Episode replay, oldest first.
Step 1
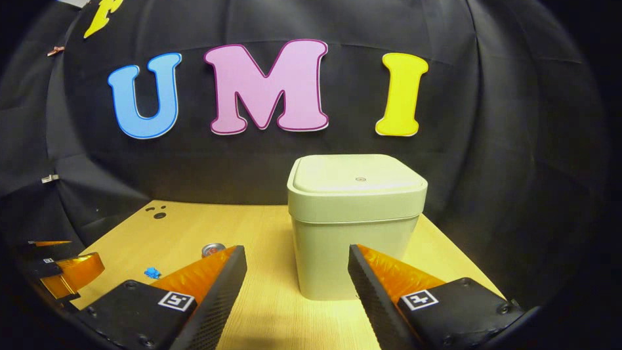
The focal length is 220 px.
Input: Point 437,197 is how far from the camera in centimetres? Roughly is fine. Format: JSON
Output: {"value_cm": 79}
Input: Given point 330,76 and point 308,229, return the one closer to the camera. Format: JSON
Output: {"value": "point 308,229"}
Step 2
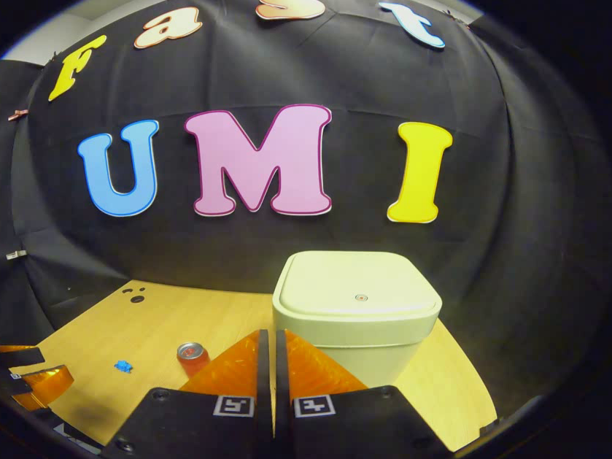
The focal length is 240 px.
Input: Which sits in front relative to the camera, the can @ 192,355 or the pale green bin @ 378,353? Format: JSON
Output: {"value": "pale green bin"}
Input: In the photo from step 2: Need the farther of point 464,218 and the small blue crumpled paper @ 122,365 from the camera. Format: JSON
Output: {"value": "point 464,218"}
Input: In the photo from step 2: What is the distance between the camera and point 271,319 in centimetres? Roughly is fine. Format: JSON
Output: {"value_cm": 60}
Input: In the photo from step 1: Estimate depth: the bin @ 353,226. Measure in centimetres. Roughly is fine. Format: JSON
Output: {"value_cm": 26}
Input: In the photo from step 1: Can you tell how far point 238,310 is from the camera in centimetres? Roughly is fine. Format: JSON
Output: {"value_cm": 32}
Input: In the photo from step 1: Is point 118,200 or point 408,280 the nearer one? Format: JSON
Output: {"value": "point 408,280"}
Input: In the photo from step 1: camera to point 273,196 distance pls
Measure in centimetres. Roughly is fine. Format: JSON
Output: {"value_cm": 74}
